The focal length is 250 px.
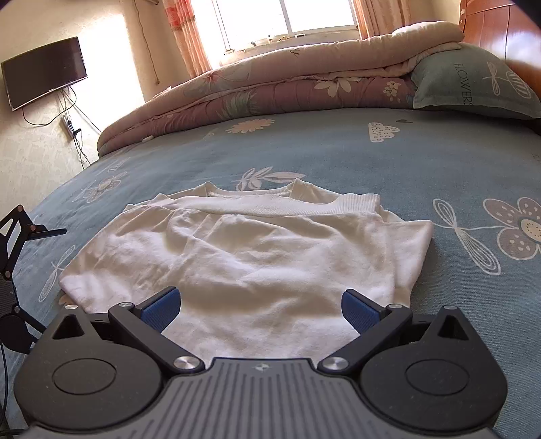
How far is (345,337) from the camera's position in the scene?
0.146 metres

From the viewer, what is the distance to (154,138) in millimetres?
1023

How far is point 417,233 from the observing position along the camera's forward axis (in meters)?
0.197

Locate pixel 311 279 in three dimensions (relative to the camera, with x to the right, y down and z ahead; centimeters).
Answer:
(3.8, 3.6, 18.7)

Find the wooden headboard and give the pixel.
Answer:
(500, 24)

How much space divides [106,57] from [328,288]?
8.306ft

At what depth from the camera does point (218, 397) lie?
45 millimetres

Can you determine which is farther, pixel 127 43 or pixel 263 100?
pixel 127 43

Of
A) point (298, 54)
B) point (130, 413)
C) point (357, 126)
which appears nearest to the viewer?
point (130, 413)

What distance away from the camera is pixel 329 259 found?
201mm

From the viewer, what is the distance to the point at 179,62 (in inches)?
84.20

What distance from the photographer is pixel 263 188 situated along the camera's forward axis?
14.46 inches

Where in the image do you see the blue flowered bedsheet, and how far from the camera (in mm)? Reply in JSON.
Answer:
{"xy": [338, 148], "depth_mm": 423}

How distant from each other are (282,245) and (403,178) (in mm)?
210

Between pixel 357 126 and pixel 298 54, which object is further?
pixel 298 54

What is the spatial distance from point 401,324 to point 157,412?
7.6cm

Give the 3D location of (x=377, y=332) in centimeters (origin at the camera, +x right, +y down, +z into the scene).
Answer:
(3.7, 3.2, 6.9)

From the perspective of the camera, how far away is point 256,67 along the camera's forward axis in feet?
2.357

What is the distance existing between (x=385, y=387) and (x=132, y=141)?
136.1 cm
